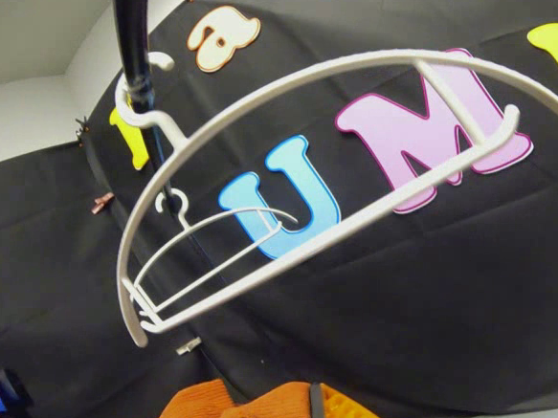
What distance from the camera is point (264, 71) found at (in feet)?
2.411

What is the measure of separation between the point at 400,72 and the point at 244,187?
526 mm

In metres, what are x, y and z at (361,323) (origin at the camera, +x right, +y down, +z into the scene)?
(0.232, 0.366, 0.788)

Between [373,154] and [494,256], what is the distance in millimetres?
394

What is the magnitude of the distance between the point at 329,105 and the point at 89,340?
123.9cm

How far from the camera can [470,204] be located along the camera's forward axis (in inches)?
22.72

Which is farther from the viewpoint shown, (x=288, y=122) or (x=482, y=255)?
(x=288, y=122)

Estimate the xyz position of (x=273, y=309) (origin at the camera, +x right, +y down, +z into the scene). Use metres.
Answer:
(-0.021, 0.348, 0.895)

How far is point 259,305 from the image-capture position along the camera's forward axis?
0.907m

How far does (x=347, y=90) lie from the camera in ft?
2.144

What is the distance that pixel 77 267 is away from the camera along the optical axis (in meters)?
1.004

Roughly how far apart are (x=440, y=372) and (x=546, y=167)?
734 mm

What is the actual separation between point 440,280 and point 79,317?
127.4cm

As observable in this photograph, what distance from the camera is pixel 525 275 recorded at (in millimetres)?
543

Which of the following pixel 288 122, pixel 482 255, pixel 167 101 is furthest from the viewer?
pixel 167 101

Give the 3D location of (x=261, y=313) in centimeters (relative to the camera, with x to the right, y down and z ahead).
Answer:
(-5.8, 37.0, 91.1)

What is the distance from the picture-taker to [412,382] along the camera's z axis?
768 millimetres

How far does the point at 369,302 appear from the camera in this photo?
0.759 m

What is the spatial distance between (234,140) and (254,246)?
0.343 meters

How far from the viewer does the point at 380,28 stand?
0.571m

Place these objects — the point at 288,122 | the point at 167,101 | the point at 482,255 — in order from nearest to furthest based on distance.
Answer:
the point at 482,255
the point at 288,122
the point at 167,101

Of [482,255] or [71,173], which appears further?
[71,173]
